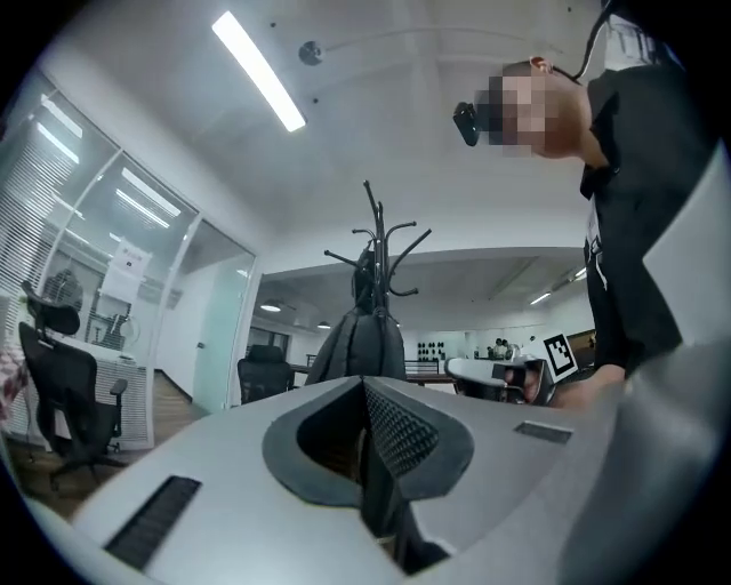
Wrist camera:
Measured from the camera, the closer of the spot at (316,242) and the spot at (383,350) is the spot at (383,350).
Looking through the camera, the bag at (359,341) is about 1.2 feet away.
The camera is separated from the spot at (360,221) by 7.3 feet.
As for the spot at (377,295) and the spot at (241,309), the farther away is the spot at (241,309).
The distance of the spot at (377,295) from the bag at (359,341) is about 0.7 feet.
